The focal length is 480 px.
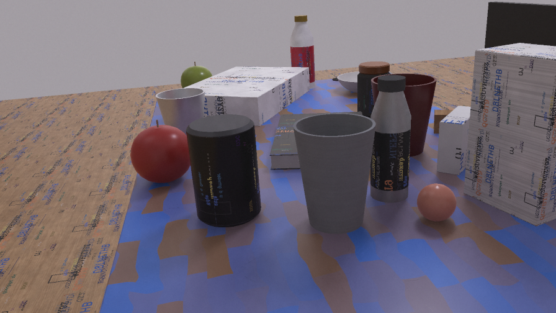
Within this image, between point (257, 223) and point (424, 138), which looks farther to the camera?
point (424, 138)

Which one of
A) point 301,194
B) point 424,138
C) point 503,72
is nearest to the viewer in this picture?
point 503,72

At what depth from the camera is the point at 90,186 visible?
2.634 m

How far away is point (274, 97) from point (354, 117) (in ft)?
1.436

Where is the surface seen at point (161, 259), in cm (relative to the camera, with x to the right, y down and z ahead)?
(-11.5, 10.1, 47.0)

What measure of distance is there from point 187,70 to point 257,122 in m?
0.324

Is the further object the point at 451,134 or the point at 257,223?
the point at 451,134

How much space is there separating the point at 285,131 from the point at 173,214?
266 mm

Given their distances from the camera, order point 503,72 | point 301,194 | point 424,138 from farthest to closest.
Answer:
point 424,138
point 301,194
point 503,72

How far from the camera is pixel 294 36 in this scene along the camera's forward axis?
1111mm

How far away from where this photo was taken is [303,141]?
1.526 feet

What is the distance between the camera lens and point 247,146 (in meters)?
0.503

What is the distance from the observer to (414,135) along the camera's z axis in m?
0.675

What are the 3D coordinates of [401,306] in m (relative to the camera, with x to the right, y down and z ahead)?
(0.099, 0.120, 0.382)

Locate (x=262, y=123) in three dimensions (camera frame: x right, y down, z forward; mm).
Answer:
(-28, -61, 892)

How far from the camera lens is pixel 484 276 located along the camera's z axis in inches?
16.23

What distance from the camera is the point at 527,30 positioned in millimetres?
1131

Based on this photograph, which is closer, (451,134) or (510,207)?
(510,207)

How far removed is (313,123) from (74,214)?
2.092m

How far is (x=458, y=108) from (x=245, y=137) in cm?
32.9

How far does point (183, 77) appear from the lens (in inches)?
43.89

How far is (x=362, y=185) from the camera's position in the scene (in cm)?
48.2

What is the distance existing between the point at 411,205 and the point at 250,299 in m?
0.235
